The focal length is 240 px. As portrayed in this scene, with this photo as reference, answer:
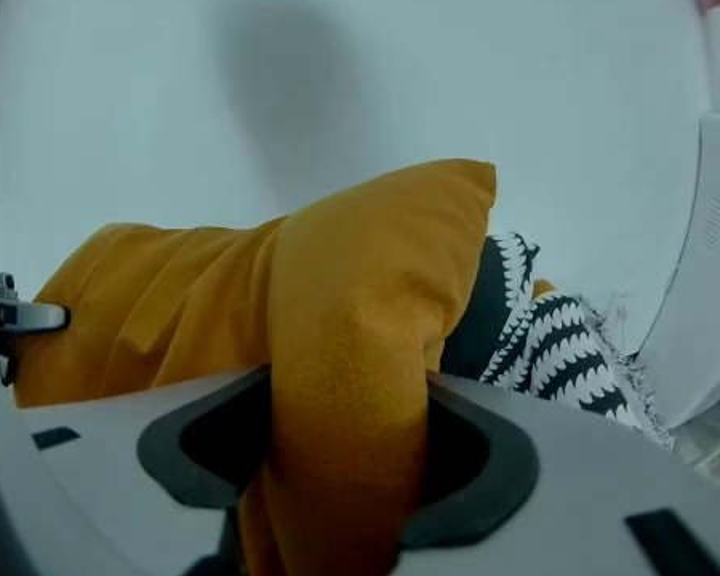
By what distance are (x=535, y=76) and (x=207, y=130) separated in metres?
0.587

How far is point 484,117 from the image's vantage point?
30.5 cm

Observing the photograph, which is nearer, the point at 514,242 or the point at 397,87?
the point at 397,87

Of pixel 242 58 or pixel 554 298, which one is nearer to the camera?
pixel 242 58

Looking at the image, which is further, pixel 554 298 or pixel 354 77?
pixel 554 298

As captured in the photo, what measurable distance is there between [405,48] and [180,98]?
43.1 centimetres

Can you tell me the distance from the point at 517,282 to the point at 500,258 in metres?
0.053

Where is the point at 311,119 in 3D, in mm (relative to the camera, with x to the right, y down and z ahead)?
(-77, -276, 333)

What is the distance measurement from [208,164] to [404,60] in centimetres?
40.7

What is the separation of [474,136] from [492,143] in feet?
0.105

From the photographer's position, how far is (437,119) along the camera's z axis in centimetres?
31.6

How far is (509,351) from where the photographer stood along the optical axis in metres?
0.417

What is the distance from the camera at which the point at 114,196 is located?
451 mm

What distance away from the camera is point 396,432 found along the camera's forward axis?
0.289 feet

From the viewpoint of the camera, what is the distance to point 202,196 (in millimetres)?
433

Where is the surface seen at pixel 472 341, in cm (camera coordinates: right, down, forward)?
(20.9, 10.2, 43.4)

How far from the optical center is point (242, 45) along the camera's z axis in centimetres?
25.7

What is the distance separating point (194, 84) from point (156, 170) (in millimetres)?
227

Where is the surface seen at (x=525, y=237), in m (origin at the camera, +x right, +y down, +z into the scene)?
(0.318, -0.087, 0.412)

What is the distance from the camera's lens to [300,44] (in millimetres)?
259

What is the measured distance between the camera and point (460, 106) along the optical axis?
0.985ft
